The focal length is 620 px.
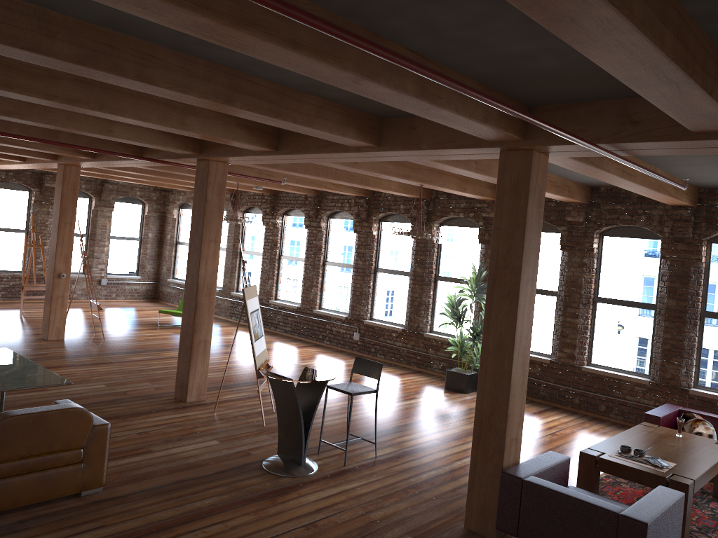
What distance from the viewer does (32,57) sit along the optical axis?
3.63 m

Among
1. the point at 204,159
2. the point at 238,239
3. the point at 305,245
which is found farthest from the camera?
the point at 238,239

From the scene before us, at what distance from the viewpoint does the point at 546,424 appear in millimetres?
8416

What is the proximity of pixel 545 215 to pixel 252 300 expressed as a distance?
4940 mm

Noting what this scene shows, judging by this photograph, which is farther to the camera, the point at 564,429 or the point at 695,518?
the point at 564,429

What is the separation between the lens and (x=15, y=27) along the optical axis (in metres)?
3.43

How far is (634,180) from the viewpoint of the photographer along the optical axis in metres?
6.53

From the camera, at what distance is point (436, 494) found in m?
5.68

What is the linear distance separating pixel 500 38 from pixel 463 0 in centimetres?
54

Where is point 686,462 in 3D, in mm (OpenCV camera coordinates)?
(2911, 1981, 5529)

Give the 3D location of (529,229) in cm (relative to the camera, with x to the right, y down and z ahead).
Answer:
(135, -9, 490)

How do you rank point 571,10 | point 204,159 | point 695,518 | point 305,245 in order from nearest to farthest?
1. point 571,10
2. point 695,518
3. point 204,159
4. point 305,245

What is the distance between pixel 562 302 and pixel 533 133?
18.0ft

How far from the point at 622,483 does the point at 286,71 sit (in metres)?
5.28

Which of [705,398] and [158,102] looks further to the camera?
[705,398]

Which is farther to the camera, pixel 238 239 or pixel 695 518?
pixel 238 239

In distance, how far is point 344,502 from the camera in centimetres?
531

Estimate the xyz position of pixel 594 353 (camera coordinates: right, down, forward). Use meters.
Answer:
(3.55, 1.71, 9.36)

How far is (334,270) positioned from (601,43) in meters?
10.9

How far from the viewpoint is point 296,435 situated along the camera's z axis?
5.92 m

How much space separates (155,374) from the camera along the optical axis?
29.9ft

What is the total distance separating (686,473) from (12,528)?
526 cm

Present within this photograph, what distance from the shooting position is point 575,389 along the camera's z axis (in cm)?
931
